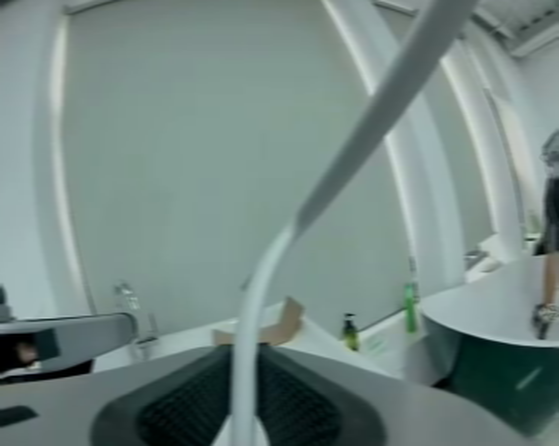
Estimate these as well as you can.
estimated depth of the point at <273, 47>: 100.6cm.
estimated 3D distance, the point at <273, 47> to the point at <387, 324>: 154.4cm.
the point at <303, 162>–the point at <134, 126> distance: 73.7cm.
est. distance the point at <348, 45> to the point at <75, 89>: 148.3cm.
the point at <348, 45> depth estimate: 116.5cm.
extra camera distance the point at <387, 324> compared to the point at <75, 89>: 40.6cm.
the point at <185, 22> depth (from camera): 86.5cm.
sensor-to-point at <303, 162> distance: 99.1cm.
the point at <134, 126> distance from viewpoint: 76.3cm.
